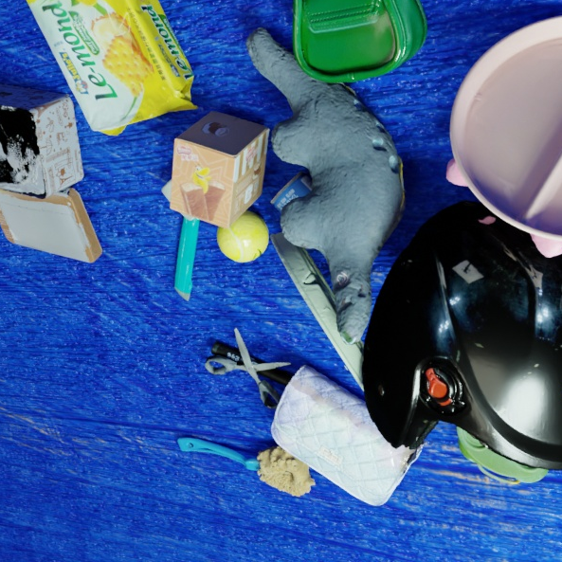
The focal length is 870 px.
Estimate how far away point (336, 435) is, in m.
1.127
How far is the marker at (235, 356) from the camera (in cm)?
122.6
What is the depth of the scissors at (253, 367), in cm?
120.0
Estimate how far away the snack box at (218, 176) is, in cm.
101.0
